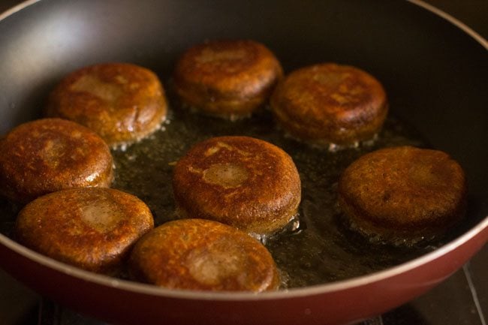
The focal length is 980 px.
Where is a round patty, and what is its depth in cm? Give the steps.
Location: (203, 258)
Edges: (133, 251), (275, 266)
Size in the image = √((275 - 133)² + (266 - 251)²) = 143 px
True size ≈ 5.7 cm
Depth = focal length × true size / size in the image = 980 × 5.7 / 143 = 39.1 cm
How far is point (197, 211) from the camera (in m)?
0.43
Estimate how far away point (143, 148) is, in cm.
49.4
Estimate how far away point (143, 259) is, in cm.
38.8
